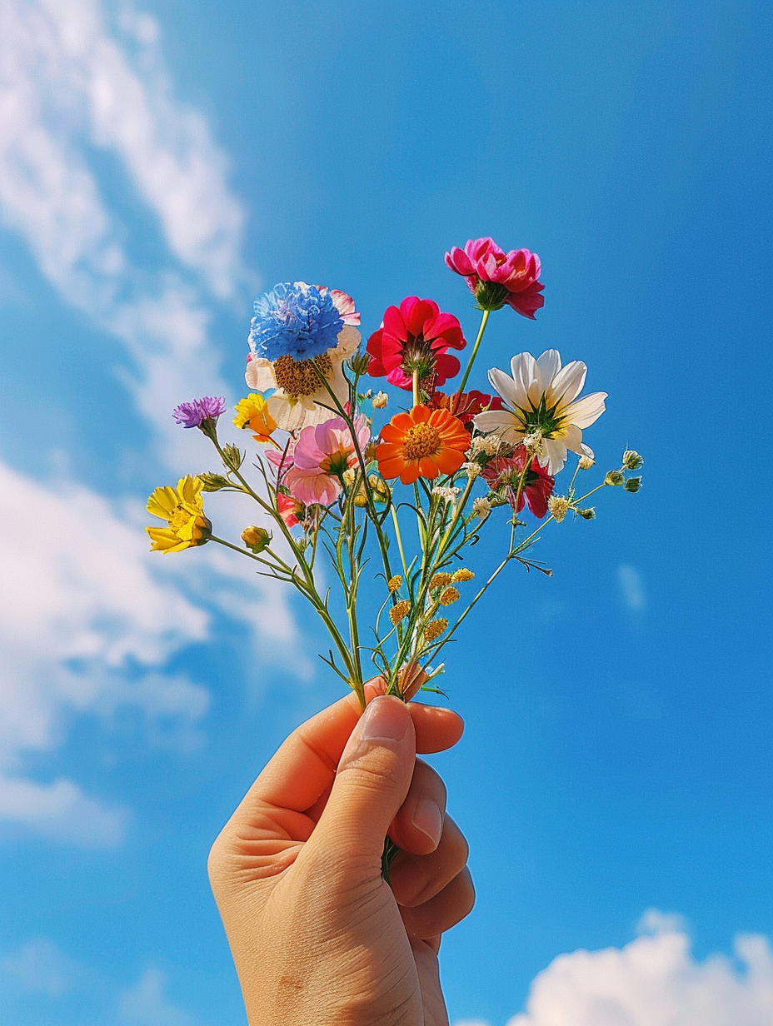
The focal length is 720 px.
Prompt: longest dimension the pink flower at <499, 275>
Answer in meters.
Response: 0.028 meters.

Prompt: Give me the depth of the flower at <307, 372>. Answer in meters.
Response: 0.190 meters.

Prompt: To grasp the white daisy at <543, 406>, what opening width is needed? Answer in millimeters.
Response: 36 millimeters.

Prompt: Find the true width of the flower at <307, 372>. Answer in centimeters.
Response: 3.5 centimeters.

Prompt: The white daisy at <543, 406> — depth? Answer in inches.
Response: 8.1 inches.

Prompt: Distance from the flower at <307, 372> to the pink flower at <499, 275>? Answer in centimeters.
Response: 5.7 centimeters.

